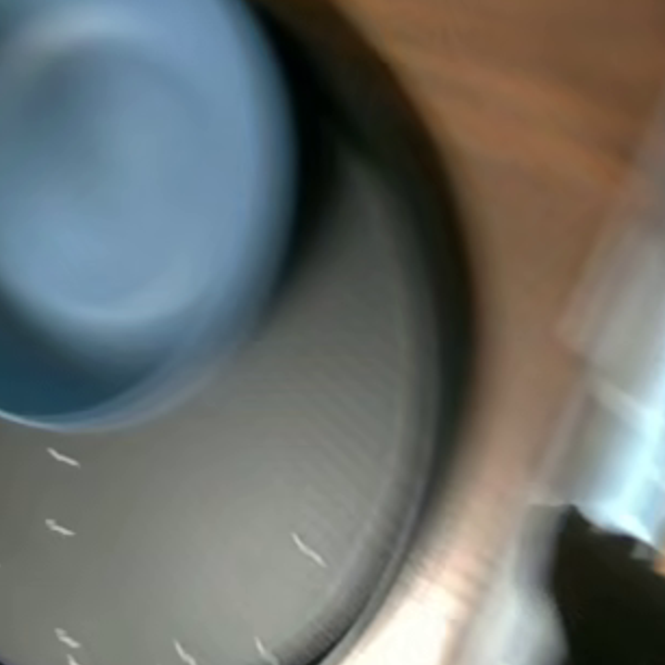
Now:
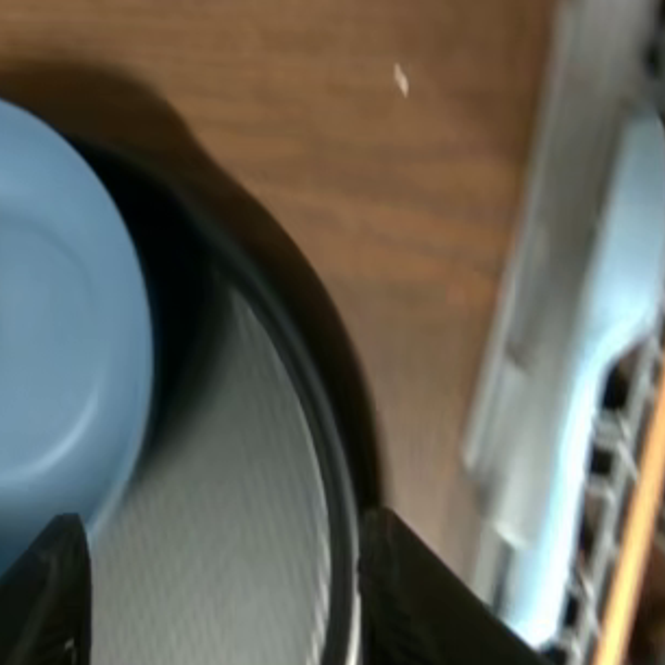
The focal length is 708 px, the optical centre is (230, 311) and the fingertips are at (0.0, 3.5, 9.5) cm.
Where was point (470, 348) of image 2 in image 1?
[587, 233]
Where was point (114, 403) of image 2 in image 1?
[223, 269]
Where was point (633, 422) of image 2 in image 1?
out of view
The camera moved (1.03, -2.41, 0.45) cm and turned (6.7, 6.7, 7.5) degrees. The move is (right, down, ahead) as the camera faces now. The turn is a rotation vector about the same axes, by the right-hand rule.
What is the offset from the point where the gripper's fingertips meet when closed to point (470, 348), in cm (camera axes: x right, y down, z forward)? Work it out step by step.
Same point in image 1: (587, 233)
Lens distortion: small
With the camera's turn undone = (587, 233) rotated by (-6.7, -6.7, -7.5) degrees = (479, 280)
Disparity in y = 280 − 348 = -68 px
Pixels from centre = 280 − 311 = -31 px
Depth = (focal length × move down − pixels from centre × move ahead) / disparity = (708 × (-2.41) − (-31) × 0.45) / (-68) = (-1706.28 − (-13.95)) / (-68) = -1692.33 / (-68) = 24.9 cm
Right of the camera = (x − centre x) × depth / focal length = (470 − 230) × 24.9 / 708 = 8.4 cm
Down from the camera = (y − centre y) × depth / focal length = (348 − 311) × 24.9 / 708 = 1.3 cm
Offset = (right, down, depth) − fingertips = (8.4, 1.3, 24.9) − (0.0, 3.5, 9.5) = (8.4, -2.2, 15.4) cm
Between the fingers? no
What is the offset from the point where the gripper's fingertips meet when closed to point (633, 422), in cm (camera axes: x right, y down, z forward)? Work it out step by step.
Same point in image 1: out of view, so can't triangulate
Depth by eye ≈ 22.3 cm
Right of the camera = (x − centre x) × depth / focal length = (633 − 230) × 22.3 / 708 = 12.7 cm
Down from the camera = (y − centre y) × depth / focal length = (422 − 311) × 22.3 / 708 = 3.5 cm
Offset = (right, down, depth) − fingertips = (12.7, 3.5, 22.3) − (0.0, 3.5, 9.5) = (12.7, 0.0, 12.8) cm
Between the fingers? no
